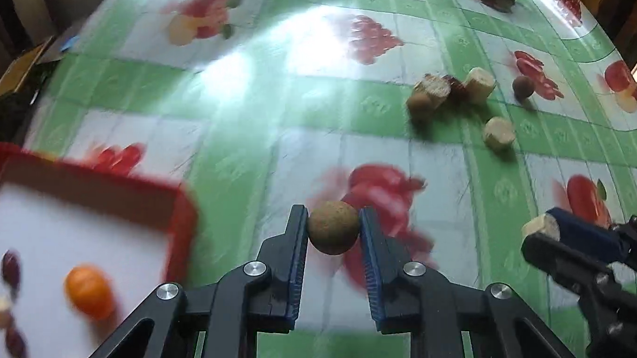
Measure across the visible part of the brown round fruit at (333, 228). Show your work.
Physical size: about 2.2 cm
Edge pixels: (333, 201), (333, 255)
Size in the image = 255 - 201 = 54 px
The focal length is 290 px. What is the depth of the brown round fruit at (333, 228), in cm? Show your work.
Distance = focal length * physical size / size in the image = 290 * 2.2 / 54 = 11.8 cm
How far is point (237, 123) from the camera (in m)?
0.214
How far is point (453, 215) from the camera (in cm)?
17.9
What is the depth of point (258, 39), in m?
0.276
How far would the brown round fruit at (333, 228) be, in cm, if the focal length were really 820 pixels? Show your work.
Distance = focal length * physical size / size in the image = 820 * 2.2 / 54 = 33.4 cm
